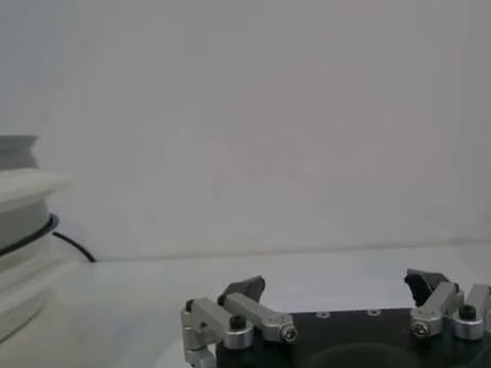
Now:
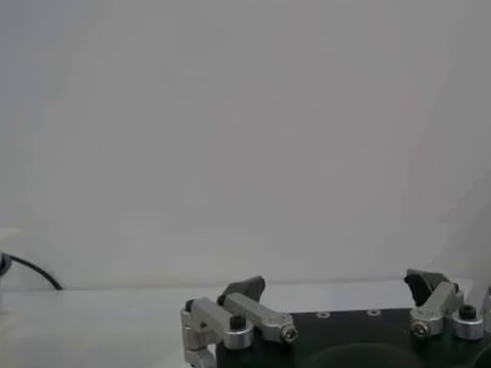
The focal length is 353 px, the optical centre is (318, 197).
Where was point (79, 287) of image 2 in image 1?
[111, 260]
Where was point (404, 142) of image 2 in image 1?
[439, 101]
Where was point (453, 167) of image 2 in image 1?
out of view
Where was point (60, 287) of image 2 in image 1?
[94, 260]
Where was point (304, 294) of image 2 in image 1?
[339, 260]
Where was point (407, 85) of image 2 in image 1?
[443, 39]
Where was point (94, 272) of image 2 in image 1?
[127, 244]
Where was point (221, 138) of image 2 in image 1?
[249, 102]
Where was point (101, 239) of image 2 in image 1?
[132, 210]
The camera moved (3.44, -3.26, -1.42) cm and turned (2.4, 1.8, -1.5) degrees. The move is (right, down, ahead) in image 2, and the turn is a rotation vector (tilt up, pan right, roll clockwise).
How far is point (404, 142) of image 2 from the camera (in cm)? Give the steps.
Match in image 1: (439, 101)
Lens distortion: small
Without the rotation = (439, 101) rotated by (-2.4, -1.8, 1.5) degrees = (428, 121)
Parallax in x = 428 - 404 = 24 px
Pixels from centre = 428 - 318 = 110 px
Depth = (focal length * move right - pixels from centre * move ahead) / parallax = (353 * 3.44 - 110 * (-1.42)) / 24 = (1214.32 - (-156.2)) / 24 = 1370.52 / 24 = 57.1 cm
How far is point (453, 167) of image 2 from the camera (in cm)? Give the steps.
Match in image 1: out of view, so can't triangulate
Estimated depth: about 57.7 cm
